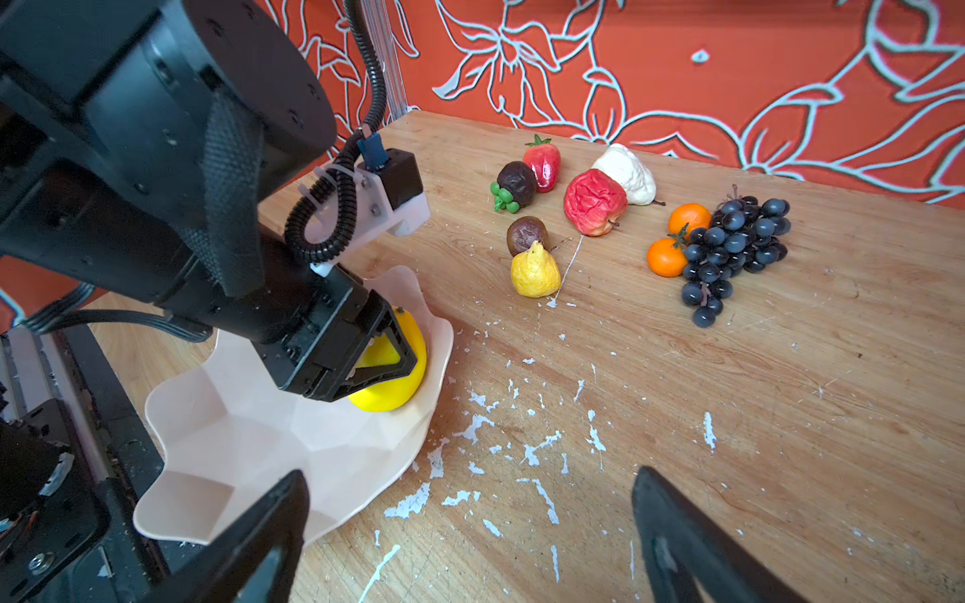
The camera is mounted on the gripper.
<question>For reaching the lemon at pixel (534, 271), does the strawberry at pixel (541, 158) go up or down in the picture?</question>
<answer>Down.</answer>
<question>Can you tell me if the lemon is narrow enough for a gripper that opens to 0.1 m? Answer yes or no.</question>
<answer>Yes.</answer>
